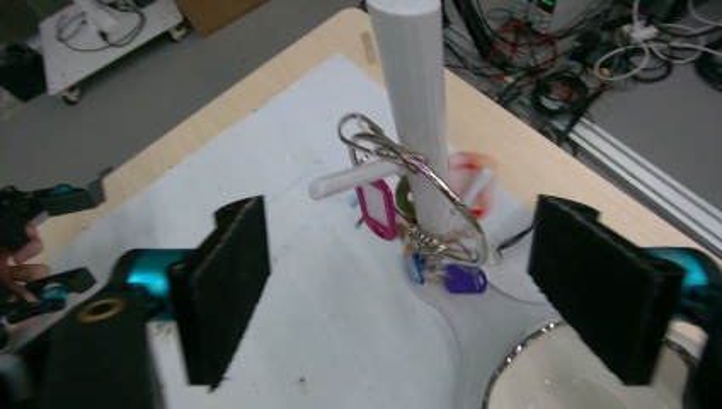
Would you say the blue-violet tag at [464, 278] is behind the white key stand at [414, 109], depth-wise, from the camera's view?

yes

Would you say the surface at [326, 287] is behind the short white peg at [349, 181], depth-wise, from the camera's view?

yes

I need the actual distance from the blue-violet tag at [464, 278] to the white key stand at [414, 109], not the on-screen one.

approximately 20.8cm

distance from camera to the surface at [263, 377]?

approximately 31.7cm

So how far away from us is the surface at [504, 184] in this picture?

approximately 36.4cm

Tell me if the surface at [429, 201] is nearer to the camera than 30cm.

yes

